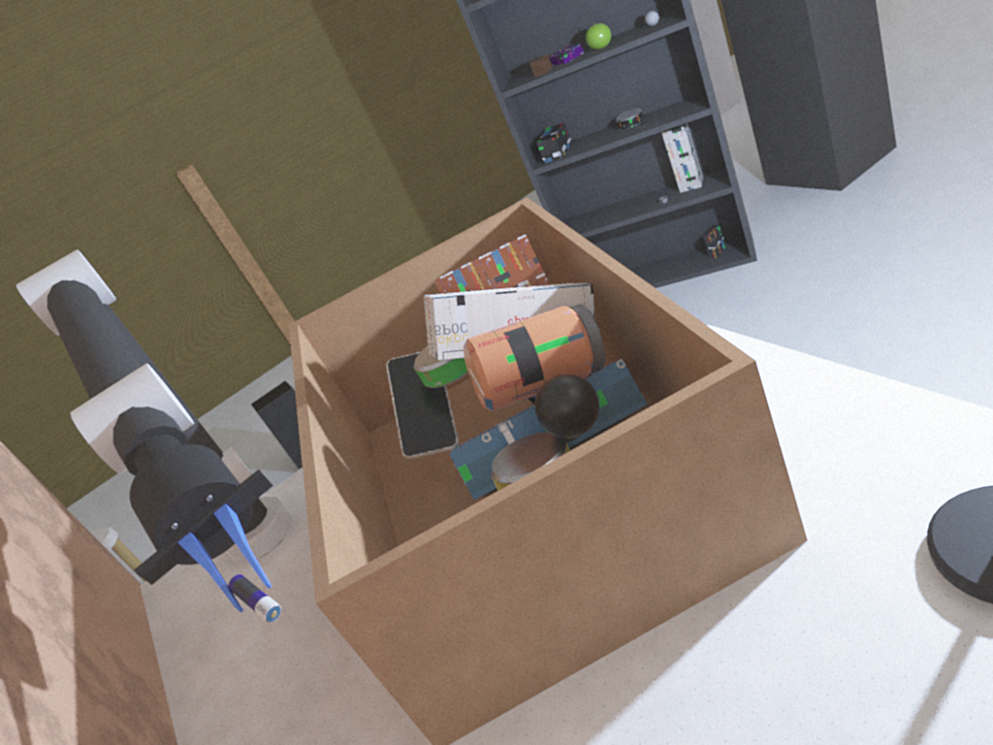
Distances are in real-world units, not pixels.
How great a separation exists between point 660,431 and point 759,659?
219 mm

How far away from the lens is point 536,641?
26.67 inches

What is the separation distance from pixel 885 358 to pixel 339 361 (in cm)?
145.5

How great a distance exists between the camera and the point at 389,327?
3.751 ft

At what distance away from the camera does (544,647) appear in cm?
68.3

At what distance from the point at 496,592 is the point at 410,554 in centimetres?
8.9

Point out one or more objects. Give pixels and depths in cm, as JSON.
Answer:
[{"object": "jar", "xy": [532, 354], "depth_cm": 79.6}, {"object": "battery", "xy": [254, 598], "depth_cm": 56.4}]

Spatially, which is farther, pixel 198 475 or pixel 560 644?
pixel 560 644

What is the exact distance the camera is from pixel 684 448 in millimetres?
630

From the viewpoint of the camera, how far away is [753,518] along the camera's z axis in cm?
68.7

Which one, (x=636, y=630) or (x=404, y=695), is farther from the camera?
(x=636, y=630)

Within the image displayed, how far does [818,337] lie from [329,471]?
5.551 ft

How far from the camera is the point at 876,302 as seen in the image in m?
2.120

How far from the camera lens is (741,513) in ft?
2.232

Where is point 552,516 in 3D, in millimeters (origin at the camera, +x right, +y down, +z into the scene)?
(46, 118, 621)

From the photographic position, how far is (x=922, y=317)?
6.535 ft

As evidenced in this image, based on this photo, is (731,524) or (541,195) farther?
(541,195)

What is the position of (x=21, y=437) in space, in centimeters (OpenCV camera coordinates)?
(-191.2, 26.4, 305.2)
